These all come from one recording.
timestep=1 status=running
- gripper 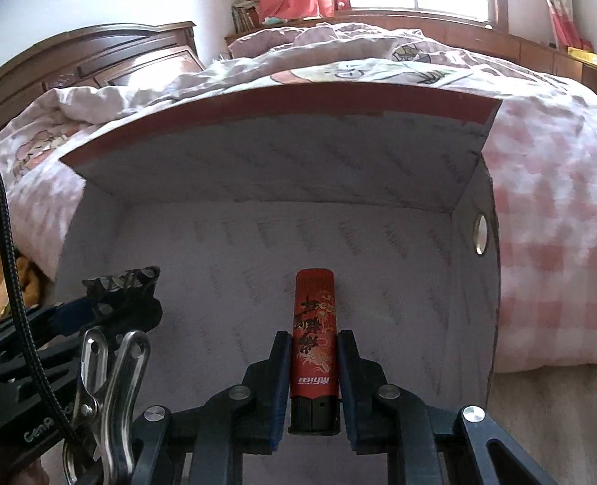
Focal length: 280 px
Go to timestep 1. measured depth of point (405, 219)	15.4 cm
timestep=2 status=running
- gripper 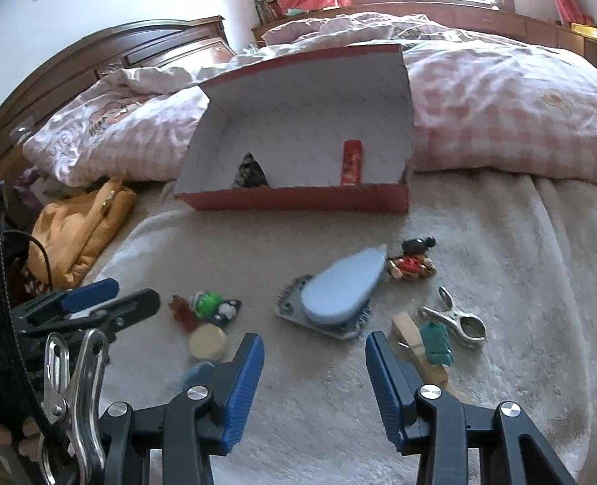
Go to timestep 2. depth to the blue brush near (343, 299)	17.8 cm
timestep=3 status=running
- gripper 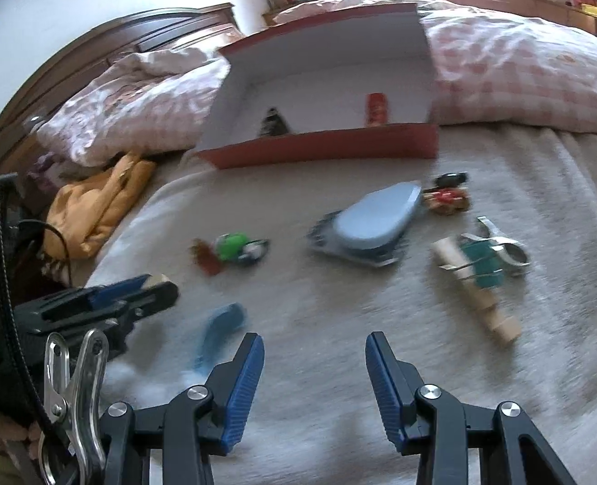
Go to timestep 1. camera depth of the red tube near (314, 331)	11.4 cm
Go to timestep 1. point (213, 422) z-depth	6.0 cm
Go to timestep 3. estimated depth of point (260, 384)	14.1 cm
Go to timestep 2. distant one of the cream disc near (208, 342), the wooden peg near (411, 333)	the cream disc
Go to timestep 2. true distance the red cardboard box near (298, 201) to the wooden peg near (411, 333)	17.2 cm
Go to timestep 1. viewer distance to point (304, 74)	29.7 cm
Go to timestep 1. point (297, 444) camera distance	12.0 cm
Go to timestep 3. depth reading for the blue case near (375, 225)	16.7 cm
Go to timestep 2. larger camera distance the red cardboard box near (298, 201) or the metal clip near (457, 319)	the red cardboard box
